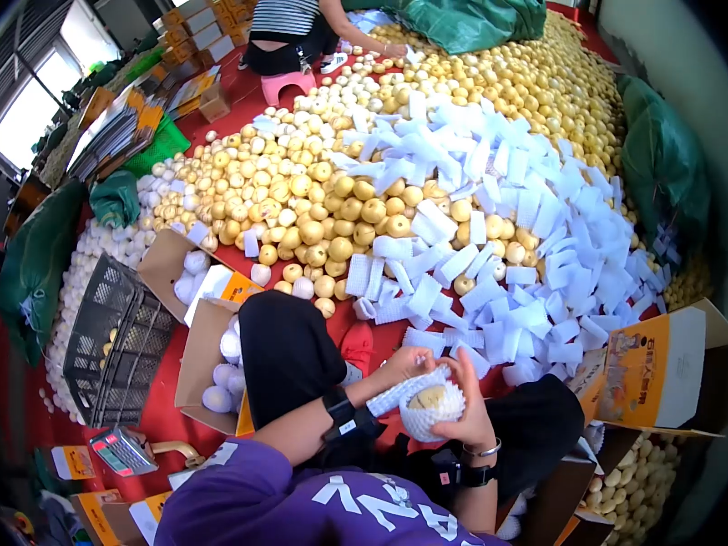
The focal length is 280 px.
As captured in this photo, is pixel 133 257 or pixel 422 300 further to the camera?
pixel 133 257

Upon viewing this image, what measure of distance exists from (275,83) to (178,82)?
4.529 ft

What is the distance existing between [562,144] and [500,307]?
28.05 inches

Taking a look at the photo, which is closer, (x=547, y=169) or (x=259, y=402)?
(x=259, y=402)

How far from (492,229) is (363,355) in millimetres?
511

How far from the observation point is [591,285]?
2.101 feet

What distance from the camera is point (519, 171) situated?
2.317ft

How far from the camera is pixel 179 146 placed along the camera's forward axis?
1.24m

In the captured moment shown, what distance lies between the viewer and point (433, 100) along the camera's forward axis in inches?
33.08

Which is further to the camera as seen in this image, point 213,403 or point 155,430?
point 155,430

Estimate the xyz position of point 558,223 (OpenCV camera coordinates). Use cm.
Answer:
(57.7, -14.6, 66.9)

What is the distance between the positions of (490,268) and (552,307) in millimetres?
230

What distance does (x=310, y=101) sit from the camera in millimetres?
1097

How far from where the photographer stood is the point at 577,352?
2.084 feet

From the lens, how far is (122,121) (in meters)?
0.79

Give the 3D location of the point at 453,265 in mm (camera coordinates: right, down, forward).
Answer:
(251, -22, 761)

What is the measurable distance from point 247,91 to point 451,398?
6.714ft

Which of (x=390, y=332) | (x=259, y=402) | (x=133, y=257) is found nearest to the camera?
(x=259, y=402)

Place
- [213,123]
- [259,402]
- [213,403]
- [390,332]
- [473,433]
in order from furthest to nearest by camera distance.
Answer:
[213,123]
[390,332]
[213,403]
[259,402]
[473,433]

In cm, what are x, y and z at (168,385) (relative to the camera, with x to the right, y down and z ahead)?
(-73.5, 42.8, 80.5)

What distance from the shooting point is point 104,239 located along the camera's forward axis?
1.02m

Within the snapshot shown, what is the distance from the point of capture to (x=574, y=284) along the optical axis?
25.88 inches

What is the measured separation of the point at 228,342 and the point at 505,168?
0.93m
